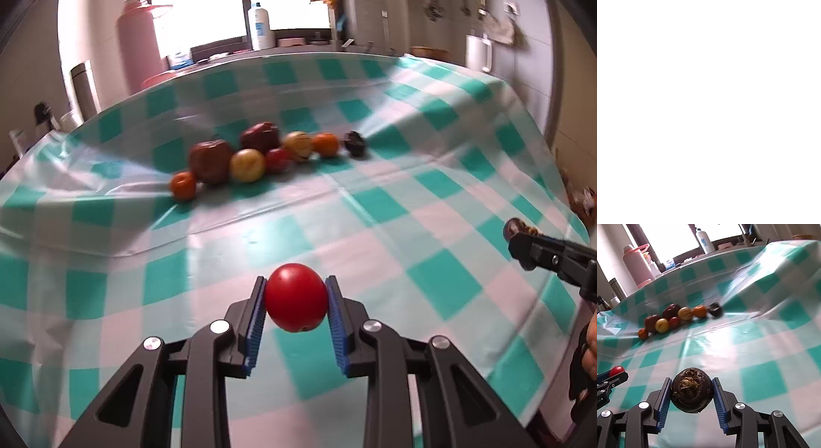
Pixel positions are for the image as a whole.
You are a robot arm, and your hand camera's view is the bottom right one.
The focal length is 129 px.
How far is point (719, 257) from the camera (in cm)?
37.6
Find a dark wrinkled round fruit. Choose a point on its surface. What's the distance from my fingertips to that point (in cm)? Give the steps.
Where the fingertips would meet: pixel (693, 384), depth ~ 12.9 cm
Dark wrinkled round fruit: pixel (691, 391), depth ~ 10.2 cm
Forward = object depth - fingertip depth = 10.2 - 12.9 = -2.7 cm
Right of the fingertips ~ -0.2 cm
Down from the fingertips ~ -0.2 cm
Straight-line distance = sqrt(forward**2 + right**2 + down**2) = sqrt((-2.7)**2 + (-0.2)**2 + (-0.2)**2) = 2.7 cm
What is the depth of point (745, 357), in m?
0.183
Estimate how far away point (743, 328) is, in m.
0.241
